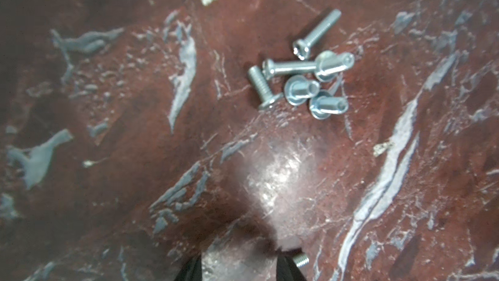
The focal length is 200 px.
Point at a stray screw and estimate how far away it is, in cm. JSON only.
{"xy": [274, 69], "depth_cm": 8.0}
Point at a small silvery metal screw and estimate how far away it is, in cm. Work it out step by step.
Location: (302, 45)
Endpoints: (296, 55), (330, 12)
Apparent size = √((330 - 296)² + (55 - 12)²) = 55 px
Actual size ≈ 2.1 cm
Depth = focal length · actual size / apparent size = 200 · 2.1 / 55 = 7.6 cm
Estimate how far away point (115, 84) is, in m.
0.08
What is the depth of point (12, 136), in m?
0.07
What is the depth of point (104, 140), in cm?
8.0
